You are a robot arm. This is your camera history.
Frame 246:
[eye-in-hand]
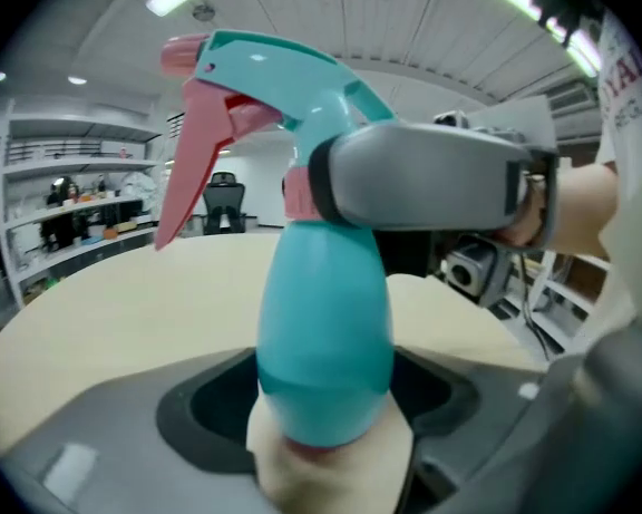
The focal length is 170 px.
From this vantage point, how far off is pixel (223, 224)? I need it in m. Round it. It's 1.9 m away.
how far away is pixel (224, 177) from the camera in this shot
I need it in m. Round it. It's roughly 1.7 m from the lens.
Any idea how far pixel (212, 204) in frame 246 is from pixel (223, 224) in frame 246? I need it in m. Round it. Estimated: 0.3 m.
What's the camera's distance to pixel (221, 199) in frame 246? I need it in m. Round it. 1.8 m, roughly.
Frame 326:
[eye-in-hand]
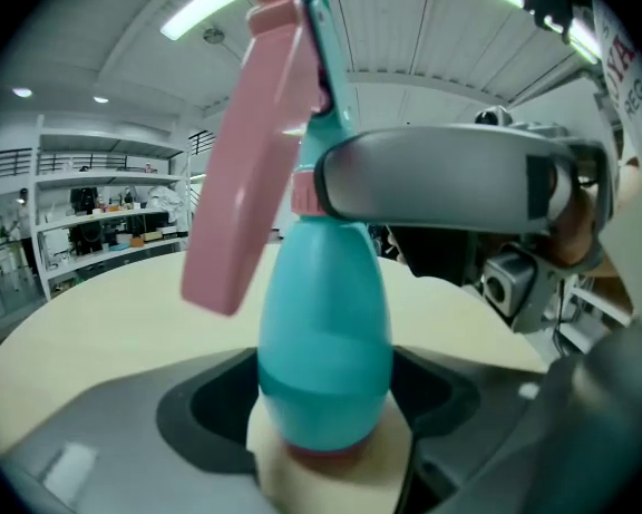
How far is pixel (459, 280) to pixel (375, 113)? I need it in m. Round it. approx 3.6 m
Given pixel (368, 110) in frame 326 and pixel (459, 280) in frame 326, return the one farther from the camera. Pixel (368, 110) in frame 326.
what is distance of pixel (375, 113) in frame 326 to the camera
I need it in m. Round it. Somewhere near 2.5 m.
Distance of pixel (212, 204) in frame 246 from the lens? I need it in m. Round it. That's 1.8 m.
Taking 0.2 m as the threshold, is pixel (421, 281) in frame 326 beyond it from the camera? Yes
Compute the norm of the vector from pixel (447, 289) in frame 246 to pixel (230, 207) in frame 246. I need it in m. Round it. approx 2.2 m
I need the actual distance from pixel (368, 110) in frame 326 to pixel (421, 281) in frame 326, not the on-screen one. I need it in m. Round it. My estimate is 3.4 m.
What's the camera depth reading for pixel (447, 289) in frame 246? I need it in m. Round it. 0.3 m from the camera.
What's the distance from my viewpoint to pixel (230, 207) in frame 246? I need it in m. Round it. Pixel (230, 207) in frame 246 sits about 1.9 m away.
